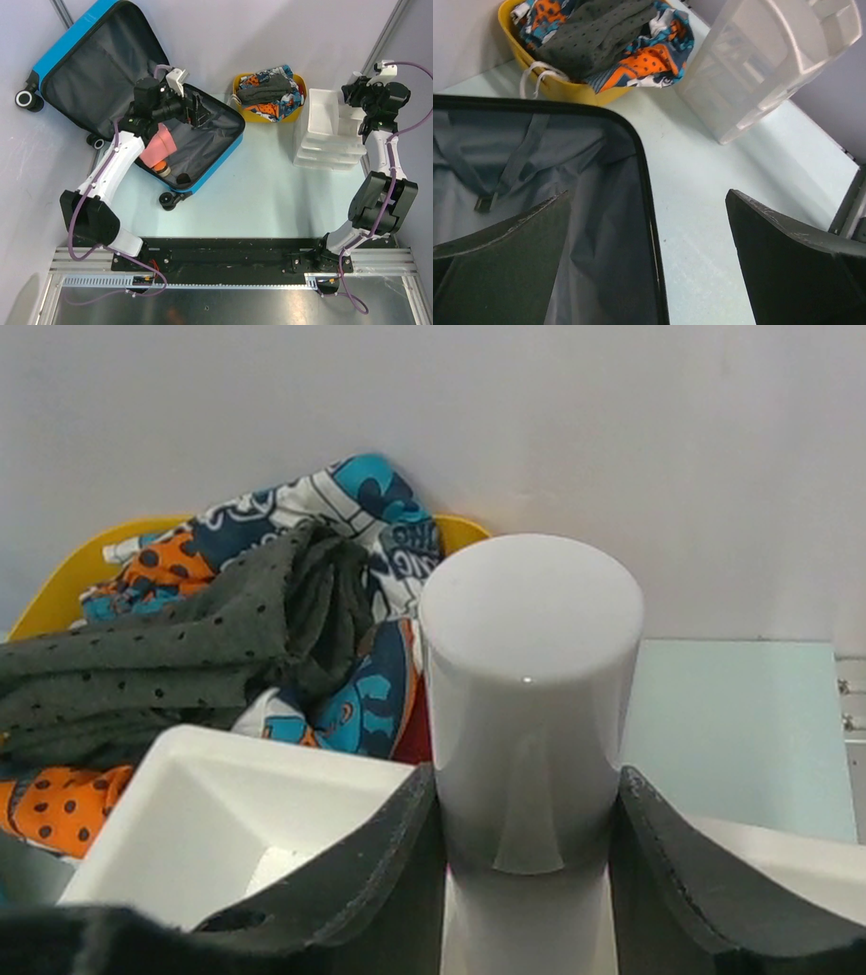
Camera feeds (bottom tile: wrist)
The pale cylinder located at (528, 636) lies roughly 59 mm from the fingertips.
